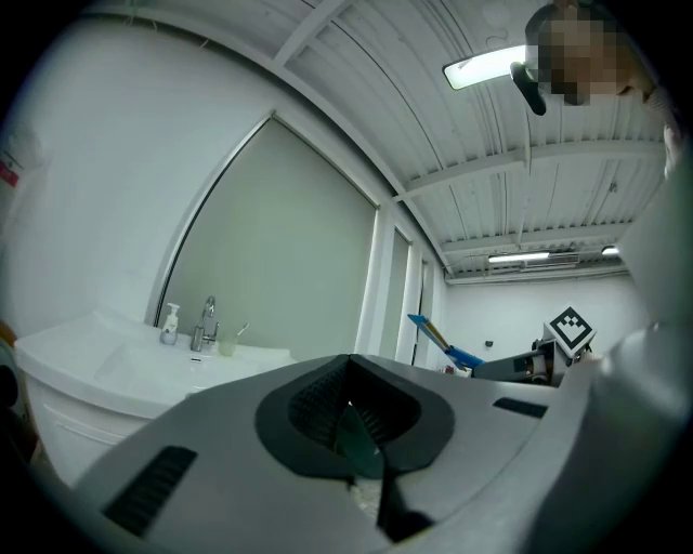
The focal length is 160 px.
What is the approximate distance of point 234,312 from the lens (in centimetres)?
82.9

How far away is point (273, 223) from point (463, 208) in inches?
92.62

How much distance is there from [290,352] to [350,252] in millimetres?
1002

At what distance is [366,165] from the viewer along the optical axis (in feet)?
4.963

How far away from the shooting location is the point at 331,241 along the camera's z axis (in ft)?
4.537

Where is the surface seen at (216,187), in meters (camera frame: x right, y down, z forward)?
(-0.771, -0.535, 0.749)

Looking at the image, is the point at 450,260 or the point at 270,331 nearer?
the point at 270,331

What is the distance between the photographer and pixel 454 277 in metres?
3.500

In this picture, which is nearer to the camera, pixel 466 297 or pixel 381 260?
pixel 381 260

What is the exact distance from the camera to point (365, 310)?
1.597 m

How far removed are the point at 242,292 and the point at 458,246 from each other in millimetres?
3170

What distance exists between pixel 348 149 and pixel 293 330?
5.458ft

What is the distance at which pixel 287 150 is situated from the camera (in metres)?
1.074

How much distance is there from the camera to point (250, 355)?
0.725 meters

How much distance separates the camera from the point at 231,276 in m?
0.828

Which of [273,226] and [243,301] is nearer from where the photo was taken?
[243,301]

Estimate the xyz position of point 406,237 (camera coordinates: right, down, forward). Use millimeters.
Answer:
(918, -604, 2344)

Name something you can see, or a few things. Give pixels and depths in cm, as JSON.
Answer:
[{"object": "squeegee", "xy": [437, 340], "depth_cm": 19.6}]
